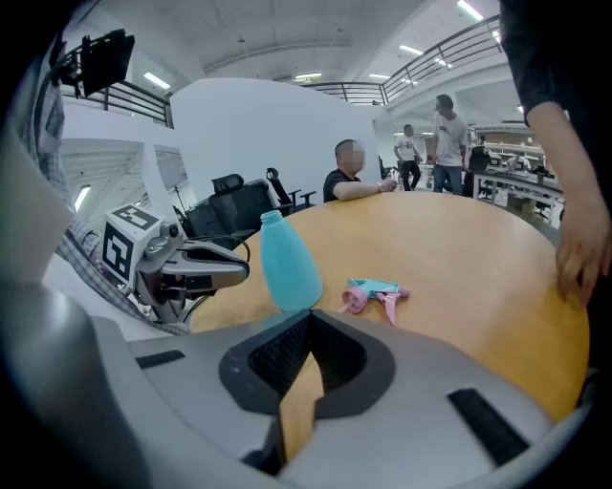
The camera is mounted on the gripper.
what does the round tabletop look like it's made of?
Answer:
It looks like wood or a wood-look laminate.
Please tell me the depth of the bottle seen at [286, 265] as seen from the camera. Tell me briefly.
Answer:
About 18.5 cm from the camera.
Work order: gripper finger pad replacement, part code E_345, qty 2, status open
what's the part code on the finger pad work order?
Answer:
E_345
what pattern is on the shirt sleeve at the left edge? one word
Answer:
Plaid
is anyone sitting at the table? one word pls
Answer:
Yes
